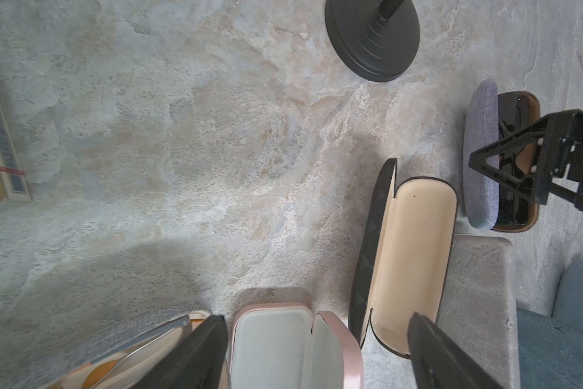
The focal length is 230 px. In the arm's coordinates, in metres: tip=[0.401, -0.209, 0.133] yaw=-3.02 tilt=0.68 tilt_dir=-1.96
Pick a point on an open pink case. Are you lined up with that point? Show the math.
Open pink case: at (272, 344)
Going straight down, the gripper lands at: (269, 269)
Error right in the image ≈ 0.004 m
Error up in the image ≈ -0.059 m
Image right, in the arm's axes = (cos(yaw), sin(yaw)) = (cos(-3.02), sin(-3.02)) = (-0.993, -0.121)
Image up, in the arm's axes = (-sin(yaw), cos(yaw)) = (0.121, -0.993)
Move = error right × image right + error up × image up = 0.004 × (-0.993, -0.121) + (-0.059) × (0.121, -0.993) = (-0.011, 0.058) m
New position = tip + move = (0.401, -0.209) + (-0.011, 0.058) = (0.390, -0.151) m
Distance to move = √((-0.011)² + 0.058²) = 0.059 m
Lined up (within 0.02 m)? 0.059 ≥ 0.02, so no
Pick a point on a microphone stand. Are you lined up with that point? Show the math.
Microphone stand: at (372, 31)
Going straight down, the gripper lands at: (269, 269)
Error right in the image ≈ 0.097 m
Error up in the image ≈ 0.223 m
Image right, in the arm's axes = (cos(yaw), sin(yaw)) = (cos(-3.02), sin(-3.02)) = (-0.993, -0.121)
Image up, in the arm's axes = (-sin(yaw), cos(yaw)) = (0.121, -0.993)
Move = error right × image right + error up × image up = 0.097 × (-0.993, -0.121) + 0.223 × (0.121, -0.993) = (-0.069, -0.233) m
New position = tip + move = (0.401, -0.209) + (-0.069, -0.233) = (0.332, -0.442) m
Distance to move = √((-0.069)² + (-0.233)²) = 0.243 m
Lined up (within 0.02 m)? 0.243 ≥ 0.02, so no
